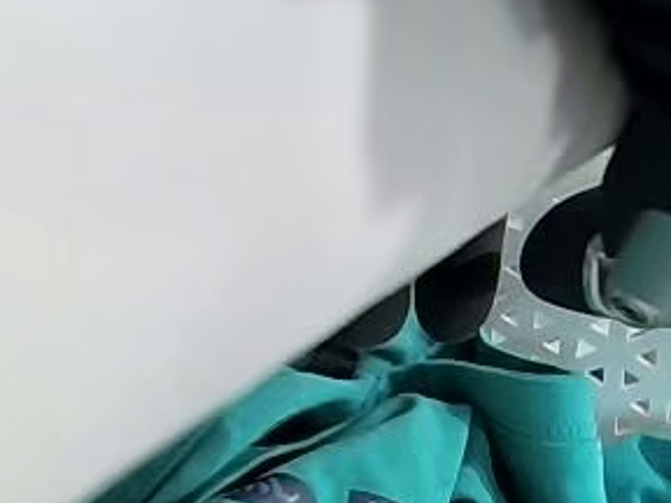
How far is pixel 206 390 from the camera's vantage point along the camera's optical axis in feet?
0.209

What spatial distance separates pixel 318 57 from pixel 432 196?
0.70 inches

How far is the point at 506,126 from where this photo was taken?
2.78 inches

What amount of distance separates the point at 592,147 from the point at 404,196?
0.091ft

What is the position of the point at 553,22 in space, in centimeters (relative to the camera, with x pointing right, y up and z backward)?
(2.0, 2.1, -7.0)

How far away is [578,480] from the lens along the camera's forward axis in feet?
0.573

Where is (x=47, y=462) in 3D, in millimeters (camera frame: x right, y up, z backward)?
(-22, -16, -55)

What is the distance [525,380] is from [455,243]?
0.116m

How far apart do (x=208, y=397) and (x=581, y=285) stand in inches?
2.78

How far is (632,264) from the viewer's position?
0.096 metres

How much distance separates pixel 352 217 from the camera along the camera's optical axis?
6.4cm

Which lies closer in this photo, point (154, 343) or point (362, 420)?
point (154, 343)

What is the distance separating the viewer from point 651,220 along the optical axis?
87 mm

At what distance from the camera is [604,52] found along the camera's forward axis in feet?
0.245

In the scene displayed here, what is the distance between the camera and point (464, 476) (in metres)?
0.173

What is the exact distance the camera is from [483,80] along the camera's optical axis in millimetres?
67

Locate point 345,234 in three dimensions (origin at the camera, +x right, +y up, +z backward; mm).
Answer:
(1, 1, -64)

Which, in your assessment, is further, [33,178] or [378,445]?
[378,445]

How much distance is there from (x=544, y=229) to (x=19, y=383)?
8.9cm

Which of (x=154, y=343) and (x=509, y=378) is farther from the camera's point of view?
(x=509, y=378)
